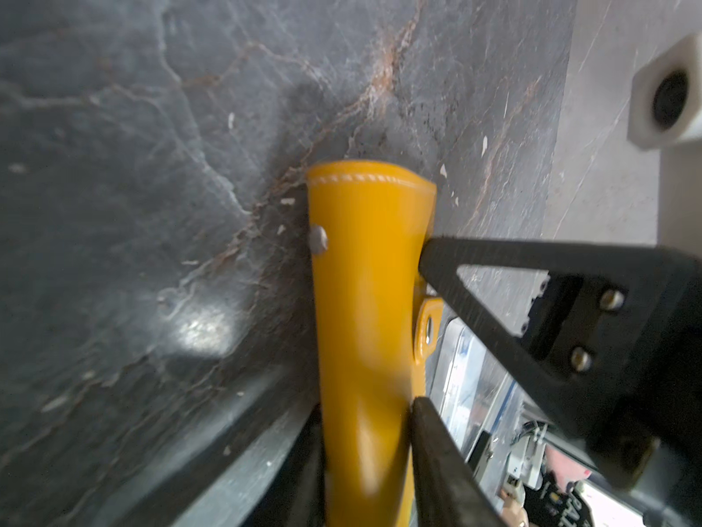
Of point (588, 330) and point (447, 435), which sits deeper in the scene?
point (588, 330)
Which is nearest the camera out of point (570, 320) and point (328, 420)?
point (328, 420)
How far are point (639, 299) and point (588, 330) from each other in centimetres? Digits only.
1.9
